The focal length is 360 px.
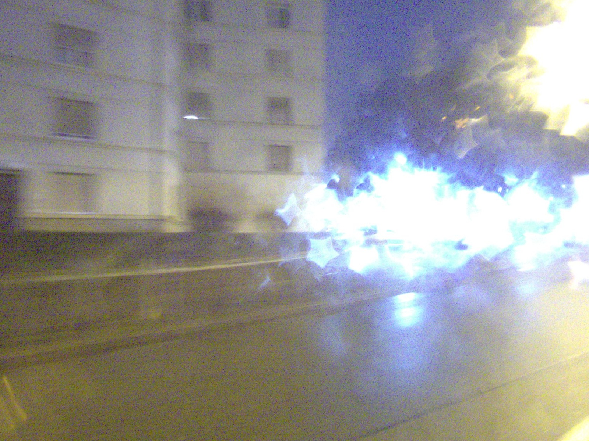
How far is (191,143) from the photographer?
74.6ft

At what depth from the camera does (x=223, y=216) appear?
14.8 m

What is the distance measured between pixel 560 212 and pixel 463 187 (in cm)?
959

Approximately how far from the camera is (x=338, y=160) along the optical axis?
4441 centimetres

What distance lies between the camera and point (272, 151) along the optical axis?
77.5ft

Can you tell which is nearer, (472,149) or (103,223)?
(103,223)

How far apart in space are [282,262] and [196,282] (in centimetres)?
426

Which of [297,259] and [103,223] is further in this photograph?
[103,223]

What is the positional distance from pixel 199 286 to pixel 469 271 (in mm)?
7958

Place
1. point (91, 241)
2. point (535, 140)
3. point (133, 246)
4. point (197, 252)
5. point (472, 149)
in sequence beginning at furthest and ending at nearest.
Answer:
point (472, 149) → point (535, 140) → point (197, 252) → point (133, 246) → point (91, 241)

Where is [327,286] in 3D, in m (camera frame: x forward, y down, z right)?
(8.12, 1.44, 0.73)

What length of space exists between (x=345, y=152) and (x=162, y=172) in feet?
94.5

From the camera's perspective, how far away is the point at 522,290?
7777 millimetres

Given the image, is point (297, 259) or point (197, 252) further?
point (297, 259)

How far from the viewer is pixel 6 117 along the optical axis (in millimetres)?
14353

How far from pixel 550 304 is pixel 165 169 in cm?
1596

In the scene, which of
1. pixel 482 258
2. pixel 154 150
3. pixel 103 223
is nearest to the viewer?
pixel 482 258

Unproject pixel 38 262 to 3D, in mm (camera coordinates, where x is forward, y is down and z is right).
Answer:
(9018, 1008, -6347)

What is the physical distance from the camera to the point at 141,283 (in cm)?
887

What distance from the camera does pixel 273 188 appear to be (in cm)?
2337

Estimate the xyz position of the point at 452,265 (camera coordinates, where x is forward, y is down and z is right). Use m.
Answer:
(11.79, 1.40, 5.16)

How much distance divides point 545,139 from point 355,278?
86.6 feet

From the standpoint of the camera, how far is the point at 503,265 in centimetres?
1252
